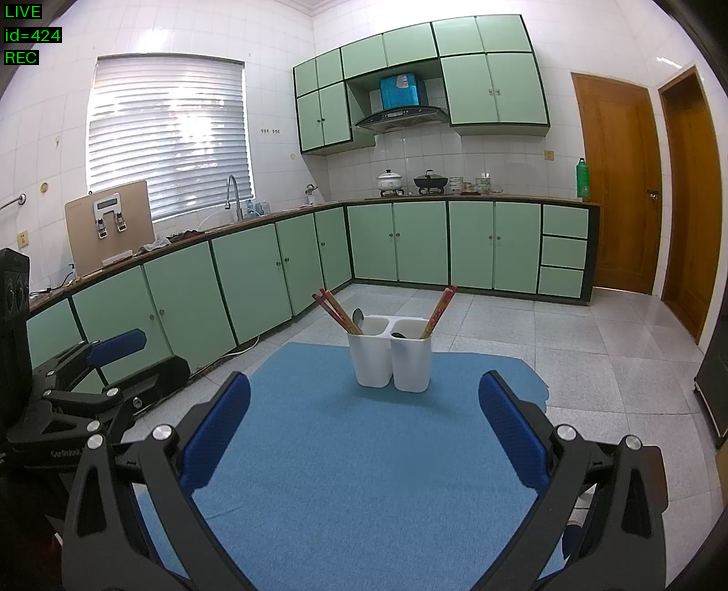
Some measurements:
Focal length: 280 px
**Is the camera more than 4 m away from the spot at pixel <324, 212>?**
no

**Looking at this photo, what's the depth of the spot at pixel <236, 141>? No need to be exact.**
1.9 m

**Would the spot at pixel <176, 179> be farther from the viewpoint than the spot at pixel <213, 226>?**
no

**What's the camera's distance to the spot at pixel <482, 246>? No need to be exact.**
2.0 m

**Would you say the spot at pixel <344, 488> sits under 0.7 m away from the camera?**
yes

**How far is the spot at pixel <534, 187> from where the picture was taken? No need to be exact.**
2.0 m

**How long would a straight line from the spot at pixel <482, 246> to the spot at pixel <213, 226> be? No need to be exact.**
2.0 m

